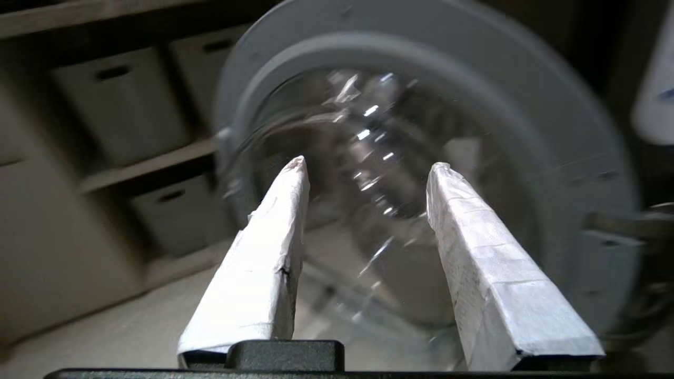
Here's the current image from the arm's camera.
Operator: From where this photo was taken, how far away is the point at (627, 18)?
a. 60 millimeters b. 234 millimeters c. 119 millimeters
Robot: b
